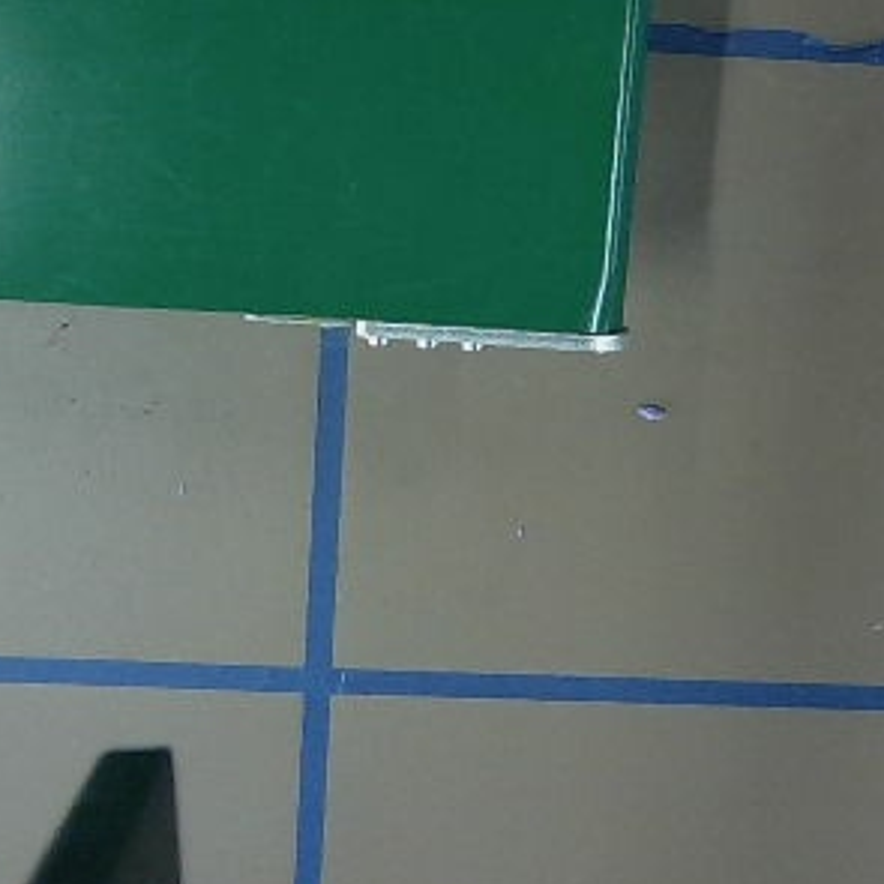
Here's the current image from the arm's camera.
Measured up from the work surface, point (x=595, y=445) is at 0 inches.
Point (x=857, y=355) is 0 inches above the work surface.
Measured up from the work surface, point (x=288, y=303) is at 3 inches.
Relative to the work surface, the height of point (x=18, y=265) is 3 inches.
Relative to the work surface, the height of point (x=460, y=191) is 3 inches.
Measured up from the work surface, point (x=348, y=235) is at 3 inches.
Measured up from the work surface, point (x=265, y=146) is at 3 inches.
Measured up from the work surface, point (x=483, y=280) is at 3 inches.
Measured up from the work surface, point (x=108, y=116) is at 3 inches.
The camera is 19 inches above the work surface.
